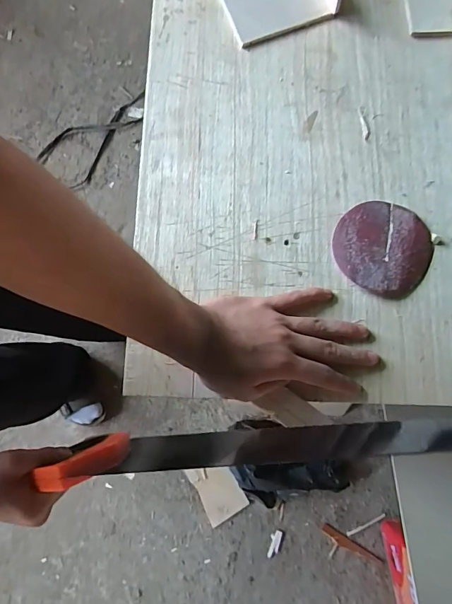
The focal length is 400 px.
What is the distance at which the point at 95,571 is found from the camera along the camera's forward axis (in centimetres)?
102.9

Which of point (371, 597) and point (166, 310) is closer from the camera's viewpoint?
point (166, 310)

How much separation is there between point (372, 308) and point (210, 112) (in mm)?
269

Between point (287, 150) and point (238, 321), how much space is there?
0.199 metres

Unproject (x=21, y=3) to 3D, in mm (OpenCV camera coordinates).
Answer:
(-710, -1036, 1389)

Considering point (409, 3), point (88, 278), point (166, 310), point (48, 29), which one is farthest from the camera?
point (48, 29)

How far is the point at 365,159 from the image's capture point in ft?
1.379

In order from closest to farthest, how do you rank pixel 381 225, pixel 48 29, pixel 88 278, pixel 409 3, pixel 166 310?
pixel 88 278, pixel 166 310, pixel 381 225, pixel 409 3, pixel 48 29

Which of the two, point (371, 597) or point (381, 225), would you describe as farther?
point (371, 597)

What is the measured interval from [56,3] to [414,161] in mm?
1522

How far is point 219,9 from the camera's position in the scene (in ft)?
1.523

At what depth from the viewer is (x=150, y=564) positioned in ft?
3.369

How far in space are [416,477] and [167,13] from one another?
105.7 cm

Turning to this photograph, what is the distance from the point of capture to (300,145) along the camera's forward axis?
16.86 inches

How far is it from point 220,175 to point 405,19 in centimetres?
28.7

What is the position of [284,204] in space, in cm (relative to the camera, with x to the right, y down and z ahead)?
(6.1, -10.1, 41.5)

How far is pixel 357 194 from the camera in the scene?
413 millimetres

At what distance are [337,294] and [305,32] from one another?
304 mm

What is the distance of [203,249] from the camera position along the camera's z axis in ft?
1.332

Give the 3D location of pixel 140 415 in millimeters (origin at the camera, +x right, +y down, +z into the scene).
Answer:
(-238, 315, 1110)

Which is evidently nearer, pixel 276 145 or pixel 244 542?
pixel 276 145

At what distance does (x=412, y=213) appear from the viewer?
40.3 centimetres

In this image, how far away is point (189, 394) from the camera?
0.380 m
